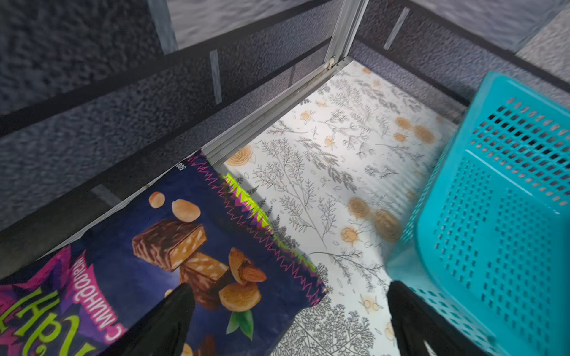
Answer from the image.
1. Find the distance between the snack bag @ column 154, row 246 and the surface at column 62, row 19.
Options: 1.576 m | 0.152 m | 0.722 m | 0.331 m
0.152 m
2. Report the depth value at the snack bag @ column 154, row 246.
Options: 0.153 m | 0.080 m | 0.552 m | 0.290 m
0.153 m
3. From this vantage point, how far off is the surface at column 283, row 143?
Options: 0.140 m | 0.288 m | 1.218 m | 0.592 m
0.288 m
